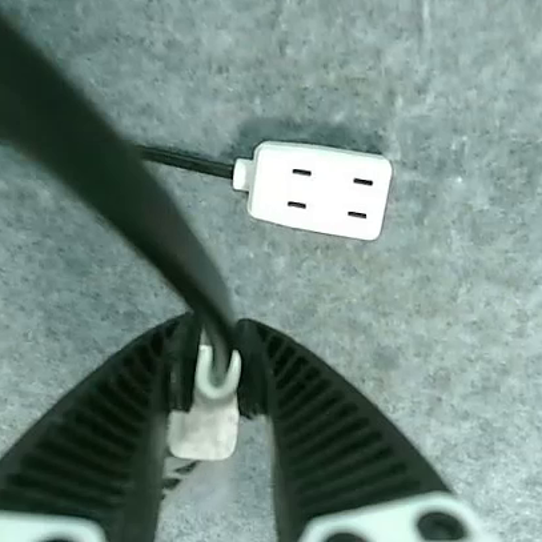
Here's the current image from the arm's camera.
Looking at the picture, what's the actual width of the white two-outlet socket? 30 mm
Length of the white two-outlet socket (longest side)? 57 mm
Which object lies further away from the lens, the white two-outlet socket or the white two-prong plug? the white two-outlet socket
